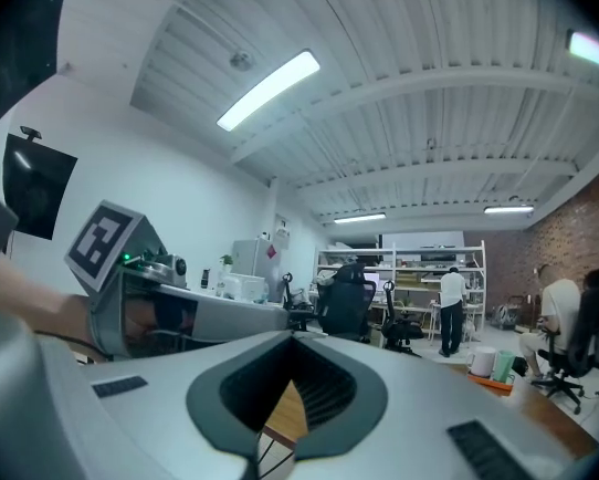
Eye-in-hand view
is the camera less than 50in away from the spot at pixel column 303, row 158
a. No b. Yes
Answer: a
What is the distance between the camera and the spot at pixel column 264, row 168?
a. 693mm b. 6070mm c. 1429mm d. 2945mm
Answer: d
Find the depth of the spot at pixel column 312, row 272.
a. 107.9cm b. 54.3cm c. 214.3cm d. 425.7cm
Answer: d
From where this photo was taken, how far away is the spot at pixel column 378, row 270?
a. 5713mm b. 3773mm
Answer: b
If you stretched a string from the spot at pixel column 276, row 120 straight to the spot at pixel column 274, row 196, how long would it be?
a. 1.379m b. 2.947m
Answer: a
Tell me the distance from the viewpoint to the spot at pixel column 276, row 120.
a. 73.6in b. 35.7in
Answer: a
